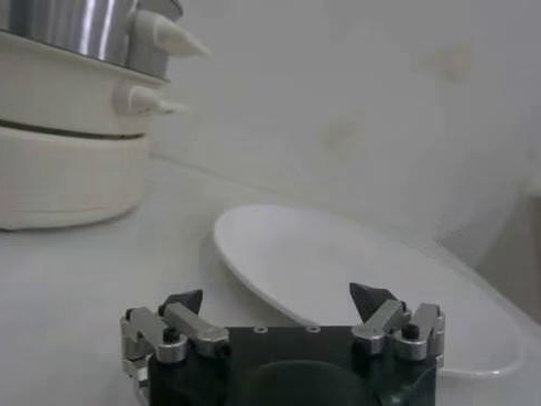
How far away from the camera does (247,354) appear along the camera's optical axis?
0.145m

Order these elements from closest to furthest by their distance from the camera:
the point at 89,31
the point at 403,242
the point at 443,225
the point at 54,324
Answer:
the point at 54,324, the point at 89,31, the point at 403,242, the point at 443,225

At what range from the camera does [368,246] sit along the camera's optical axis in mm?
502

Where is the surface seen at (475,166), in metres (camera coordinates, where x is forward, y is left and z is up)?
(0.694, -0.388, 0.070)

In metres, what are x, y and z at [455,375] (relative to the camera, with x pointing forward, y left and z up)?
(0.246, -0.126, -0.117)

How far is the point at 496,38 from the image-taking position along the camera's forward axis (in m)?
0.645

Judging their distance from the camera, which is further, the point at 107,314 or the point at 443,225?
the point at 443,225

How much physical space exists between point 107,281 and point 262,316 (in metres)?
0.123

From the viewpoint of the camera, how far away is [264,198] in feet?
2.144

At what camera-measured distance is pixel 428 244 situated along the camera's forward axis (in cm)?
67.9

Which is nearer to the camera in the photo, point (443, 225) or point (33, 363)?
point (33, 363)

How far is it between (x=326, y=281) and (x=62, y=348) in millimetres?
249

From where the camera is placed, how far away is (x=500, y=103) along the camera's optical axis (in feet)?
2.194

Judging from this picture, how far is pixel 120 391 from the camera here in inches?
7.26

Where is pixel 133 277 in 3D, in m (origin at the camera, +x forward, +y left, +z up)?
(0.289, 0.110, -0.060)

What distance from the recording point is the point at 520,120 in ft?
2.212

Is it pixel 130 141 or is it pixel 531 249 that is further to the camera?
pixel 531 249

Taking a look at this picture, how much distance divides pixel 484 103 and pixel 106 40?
0.651m

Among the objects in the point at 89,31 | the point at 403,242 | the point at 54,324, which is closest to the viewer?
the point at 54,324

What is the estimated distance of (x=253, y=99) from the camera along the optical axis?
0.678m

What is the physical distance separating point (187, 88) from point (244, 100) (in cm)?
10.7

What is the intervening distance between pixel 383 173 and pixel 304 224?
0.281 meters

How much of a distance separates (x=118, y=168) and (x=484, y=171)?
25.80 inches
